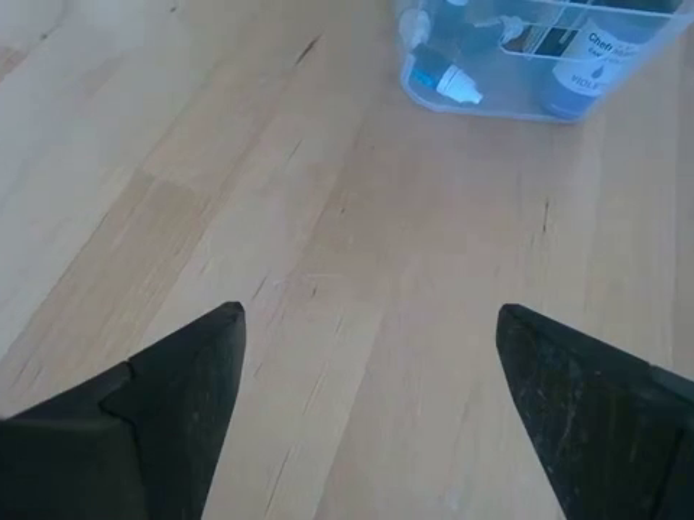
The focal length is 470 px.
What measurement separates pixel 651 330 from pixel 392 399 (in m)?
0.141

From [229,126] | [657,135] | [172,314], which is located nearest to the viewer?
[172,314]

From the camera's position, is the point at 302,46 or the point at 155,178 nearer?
the point at 155,178

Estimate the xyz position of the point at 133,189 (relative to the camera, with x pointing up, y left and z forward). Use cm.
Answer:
(3.5, 10.7, 22.8)

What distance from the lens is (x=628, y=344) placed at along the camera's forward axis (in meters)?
0.233

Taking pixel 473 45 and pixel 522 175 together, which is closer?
pixel 473 45

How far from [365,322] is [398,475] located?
2.59 inches

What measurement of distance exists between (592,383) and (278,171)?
199 mm

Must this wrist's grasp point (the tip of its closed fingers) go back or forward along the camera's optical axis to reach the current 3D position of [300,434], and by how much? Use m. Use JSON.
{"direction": "forward", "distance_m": 0.081}

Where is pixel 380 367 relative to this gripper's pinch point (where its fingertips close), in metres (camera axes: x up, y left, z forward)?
(-0.029, -0.009, 0.099)

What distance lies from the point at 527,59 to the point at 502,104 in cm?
3.4

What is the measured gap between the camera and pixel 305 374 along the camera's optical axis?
0.202 meters

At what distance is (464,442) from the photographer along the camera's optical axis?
0.656ft

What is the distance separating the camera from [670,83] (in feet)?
1.086

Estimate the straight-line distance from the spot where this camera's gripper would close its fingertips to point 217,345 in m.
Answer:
0.037

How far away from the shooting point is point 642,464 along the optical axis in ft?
0.219

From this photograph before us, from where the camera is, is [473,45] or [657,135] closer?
[473,45]

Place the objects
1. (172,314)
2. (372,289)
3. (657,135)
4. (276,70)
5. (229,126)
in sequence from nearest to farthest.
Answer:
(172,314), (372,289), (229,126), (276,70), (657,135)

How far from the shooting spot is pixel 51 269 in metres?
0.204

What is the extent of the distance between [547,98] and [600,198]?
65 millimetres

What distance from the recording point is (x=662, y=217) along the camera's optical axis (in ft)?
0.899

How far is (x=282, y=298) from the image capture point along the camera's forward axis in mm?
216

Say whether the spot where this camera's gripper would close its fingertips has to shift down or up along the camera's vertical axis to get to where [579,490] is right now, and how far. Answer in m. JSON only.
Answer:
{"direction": "down", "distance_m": 0.021}

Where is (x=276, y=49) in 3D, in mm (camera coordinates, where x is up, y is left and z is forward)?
(130, 44, 287)

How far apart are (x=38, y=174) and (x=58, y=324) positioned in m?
0.082

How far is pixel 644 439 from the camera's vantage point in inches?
2.61

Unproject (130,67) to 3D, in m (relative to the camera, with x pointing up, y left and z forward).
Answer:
(0.111, 0.125, 0.263)
